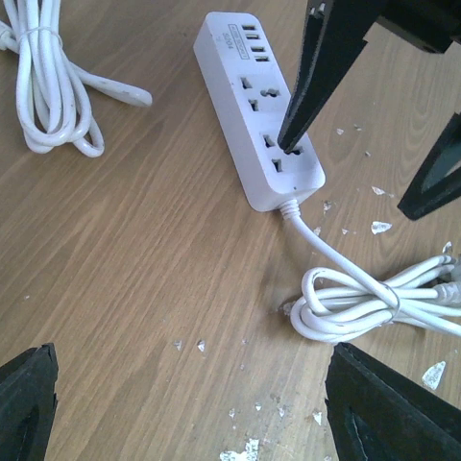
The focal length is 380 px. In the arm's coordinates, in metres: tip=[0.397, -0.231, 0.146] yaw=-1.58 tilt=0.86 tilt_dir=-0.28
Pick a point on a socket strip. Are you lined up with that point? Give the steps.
Socket strip: at (258, 110)
Going straight down, the gripper lands at: (123, 377)
Offset right in the picture ≈ 0.083 m
Offset up in the picture ≈ 0.177 m
Picture right, in the arm's axes = (cos(yaw), sin(yaw)) = (cos(-1.58), sin(-1.58)) = (-0.009, -1.000)
Picture up, in the arm's axes = (-sin(yaw), cos(yaw)) = (1.000, -0.009)
Move = offset right × picture right + offset up × picture up = 0.083 × (-0.009, -1.000) + 0.177 × (1.000, -0.009) = (0.176, -0.085) m
Target = tip + move = (0.397, -0.231) + (0.176, -0.085) = (0.573, -0.316) m
Length of the move = √(0.176² + (-0.085)²) = 0.195 m
Lined up (within 0.02 m)? 0.195 ≥ 0.02, so no
